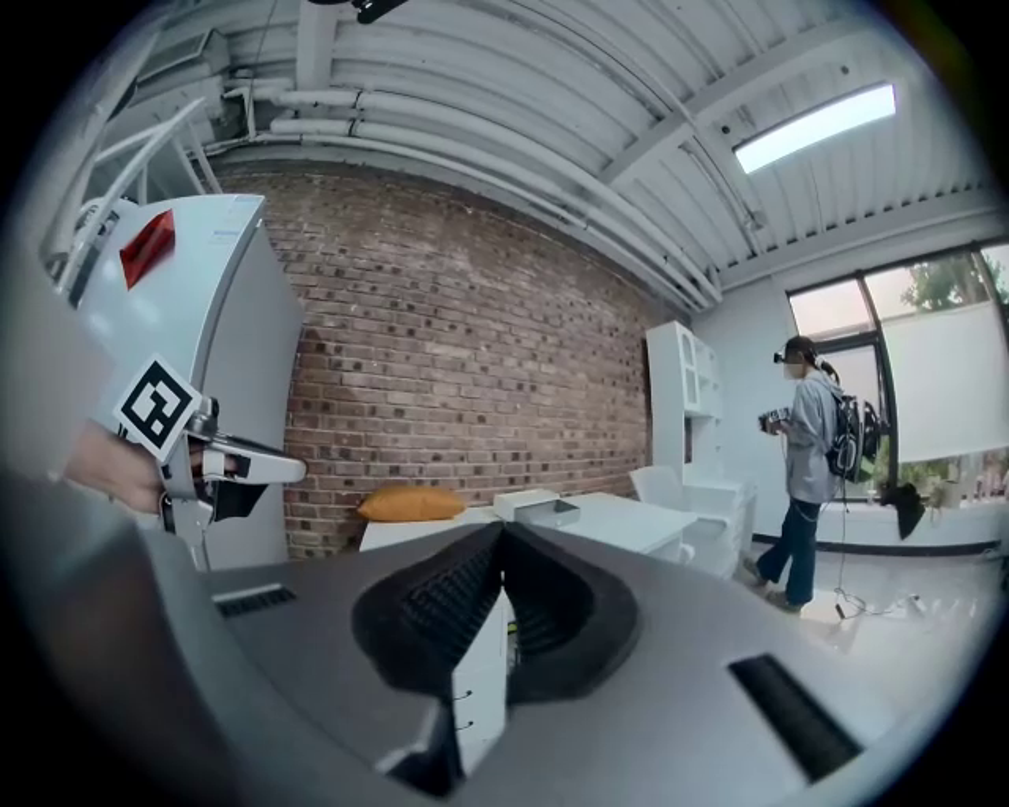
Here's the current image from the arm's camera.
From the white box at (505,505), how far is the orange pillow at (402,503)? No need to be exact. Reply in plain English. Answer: Estimated: 38 cm.
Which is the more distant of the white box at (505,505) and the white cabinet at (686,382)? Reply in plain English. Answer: The white cabinet is more distant.
